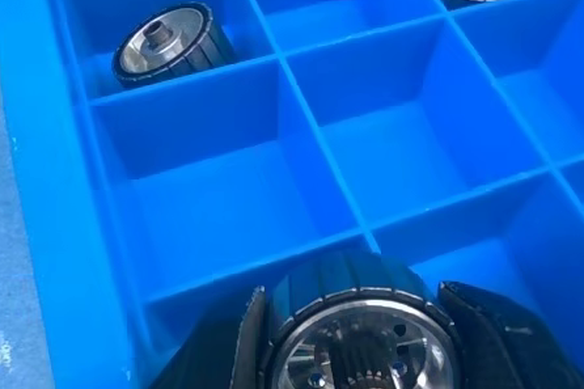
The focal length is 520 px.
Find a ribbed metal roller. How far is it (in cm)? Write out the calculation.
Position in the image: (359, 380)
Edges: (267, 348), (462, 379)
Apparent size = sqrt((462 - 267)^2 + (379 - 348)^2) = 197 px
Actual size ≈ 3.2 cm
Distance = focal length * actual size / apparent size = 520 * 3.2 / 197 = 8.4 cm
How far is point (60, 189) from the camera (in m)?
0.094
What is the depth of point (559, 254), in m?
0.127
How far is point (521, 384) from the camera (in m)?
0.064
